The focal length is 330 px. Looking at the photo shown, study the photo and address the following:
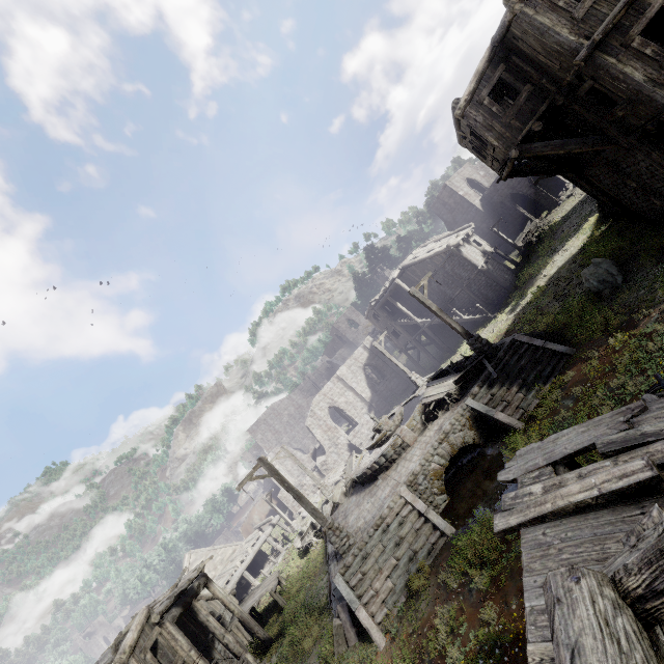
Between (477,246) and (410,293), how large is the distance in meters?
19.3

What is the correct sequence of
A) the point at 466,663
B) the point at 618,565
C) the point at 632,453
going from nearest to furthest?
the point at 618,565
the point at 632,453
the point at 466,663

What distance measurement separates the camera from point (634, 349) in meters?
9.59

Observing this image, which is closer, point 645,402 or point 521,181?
point 645,402

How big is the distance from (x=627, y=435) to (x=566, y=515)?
4.02 feet

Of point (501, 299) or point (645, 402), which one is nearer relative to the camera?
point (645, 402)

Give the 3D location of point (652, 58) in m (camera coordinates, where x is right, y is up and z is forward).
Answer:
(8.63, 7.37, 8.95)

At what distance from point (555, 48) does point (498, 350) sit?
413 inches

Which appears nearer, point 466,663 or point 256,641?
point 466,663

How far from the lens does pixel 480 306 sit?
28859 mm

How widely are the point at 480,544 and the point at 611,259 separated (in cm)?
1465

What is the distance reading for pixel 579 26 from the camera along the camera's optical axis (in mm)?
9430

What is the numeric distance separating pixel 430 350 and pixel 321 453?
1852cm

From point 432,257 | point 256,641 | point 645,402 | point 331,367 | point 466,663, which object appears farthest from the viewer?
point 331,367

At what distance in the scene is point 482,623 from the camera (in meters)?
7.21

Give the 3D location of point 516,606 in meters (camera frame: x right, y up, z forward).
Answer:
(3.79, -5.64, 6.83)

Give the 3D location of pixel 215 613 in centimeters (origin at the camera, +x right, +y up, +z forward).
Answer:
(-654, -1579, 1861)

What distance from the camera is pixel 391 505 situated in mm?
12180

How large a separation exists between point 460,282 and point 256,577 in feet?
106

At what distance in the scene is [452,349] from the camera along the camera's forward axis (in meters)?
34.2

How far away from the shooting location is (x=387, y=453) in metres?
15.7

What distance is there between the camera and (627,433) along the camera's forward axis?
4.00 m

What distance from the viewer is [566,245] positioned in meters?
23.6
